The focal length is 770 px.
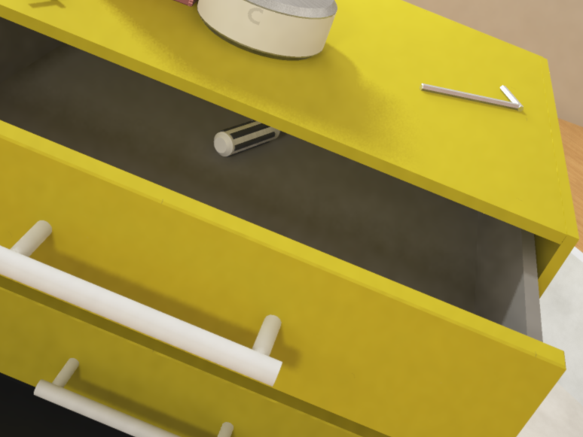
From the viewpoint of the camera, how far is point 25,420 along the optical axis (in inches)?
24.39

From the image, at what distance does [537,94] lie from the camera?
1.872 feet

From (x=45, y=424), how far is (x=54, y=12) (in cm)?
35.1

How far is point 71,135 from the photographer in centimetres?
48.8

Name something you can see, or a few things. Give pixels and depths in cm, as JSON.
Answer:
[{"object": "hex key", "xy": [477, 98], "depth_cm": 51.6}, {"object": "screwdriver", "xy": [243, 138], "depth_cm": 52.4}, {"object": "can", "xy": [270, 20], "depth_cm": 44.9}]

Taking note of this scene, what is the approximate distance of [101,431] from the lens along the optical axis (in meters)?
0.63

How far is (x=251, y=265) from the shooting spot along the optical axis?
13.22 inches

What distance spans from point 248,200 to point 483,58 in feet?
0.78

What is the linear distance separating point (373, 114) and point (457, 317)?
0.523 feet

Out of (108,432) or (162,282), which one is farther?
(108,432)

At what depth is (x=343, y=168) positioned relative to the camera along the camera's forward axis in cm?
56.5

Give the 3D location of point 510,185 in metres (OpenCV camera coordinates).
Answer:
(0.123, -0.019, 0.431)

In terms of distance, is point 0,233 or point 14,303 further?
point 14,303

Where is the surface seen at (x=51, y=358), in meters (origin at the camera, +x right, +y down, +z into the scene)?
(-0.164, 0.096, 0.524)

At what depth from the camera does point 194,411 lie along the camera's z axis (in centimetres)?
51.8

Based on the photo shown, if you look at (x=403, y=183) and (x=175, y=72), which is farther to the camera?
(x=403, y=183)

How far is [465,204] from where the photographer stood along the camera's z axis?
1.340 ft

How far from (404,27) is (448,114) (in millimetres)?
142
